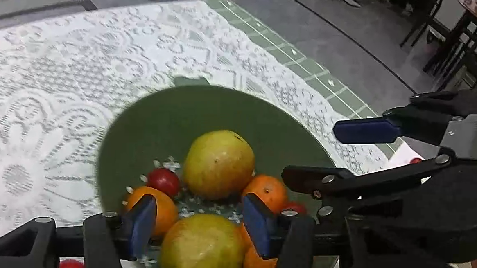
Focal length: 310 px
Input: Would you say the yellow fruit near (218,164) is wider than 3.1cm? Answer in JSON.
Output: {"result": true}
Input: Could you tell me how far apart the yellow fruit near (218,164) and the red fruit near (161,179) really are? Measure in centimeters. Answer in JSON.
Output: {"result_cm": 5.2}
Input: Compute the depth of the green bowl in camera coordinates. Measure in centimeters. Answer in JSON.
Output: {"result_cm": 27.6}
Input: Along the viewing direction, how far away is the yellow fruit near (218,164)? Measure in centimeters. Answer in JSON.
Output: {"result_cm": 25.8}
